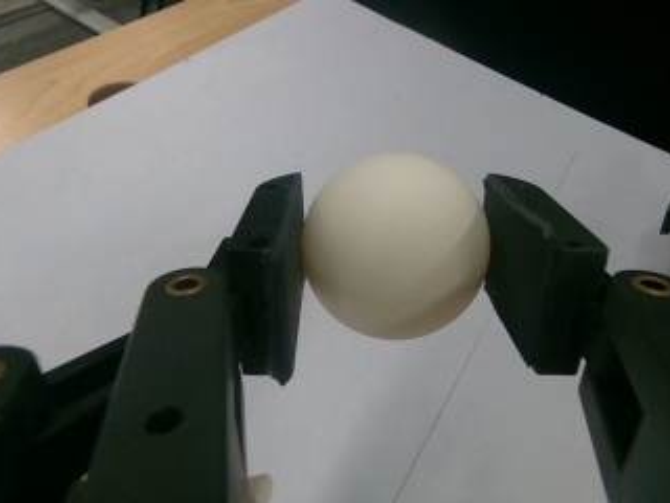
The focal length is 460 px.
What's the camera depth reading for the spot at (164, 206)? In inches, please. Answer: That's 11.0 inches.
How far is the spot at (476, 361) from where the picture was taken? In inches, please. Answer: I'd estimate 9.5 inches.
Is the spot at (248, 68) in excess of 6 inches from the lens? Answer yes or no. Answer: yes
Please tell me the depth of the spot at (122, 143) as seen from the camera. In inches, please. Answer: Approximately 12.1 inches.
How much distance separates the camera from the spot at (570, 294)? In inches, please. Answer: About 3.1 inches.
Nearer to camera: the spot at (331, 416), or the spot at (336, 28)? Answer: That's the spot at (331, 416).
Judging from the image, how far is the spot at (476, 361) from the spot at (331, 416)? In inches, please. Answer: Close to 3.3 inches.
